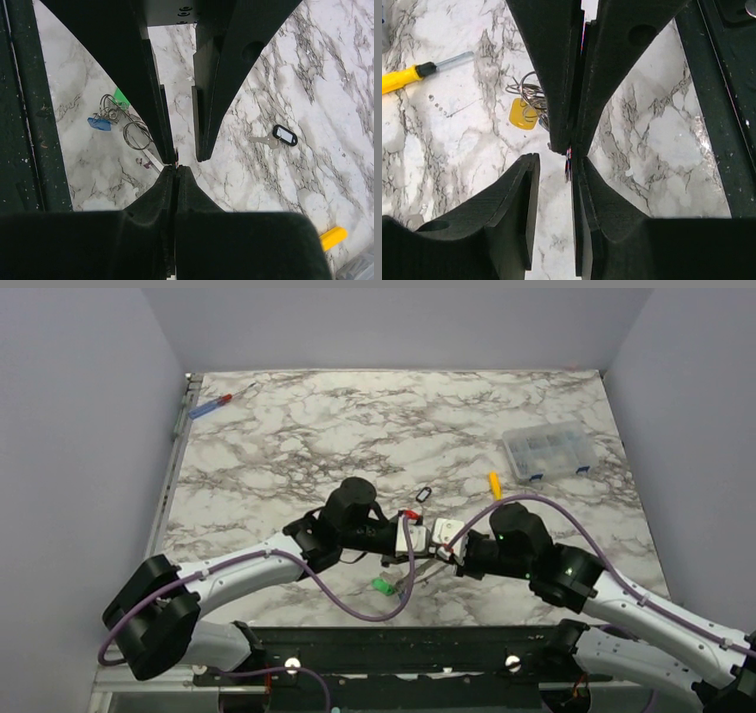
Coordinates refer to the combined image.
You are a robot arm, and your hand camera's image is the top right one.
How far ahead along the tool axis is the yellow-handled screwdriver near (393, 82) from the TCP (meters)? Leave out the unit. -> 0.196
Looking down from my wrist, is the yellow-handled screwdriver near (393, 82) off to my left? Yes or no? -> Yes
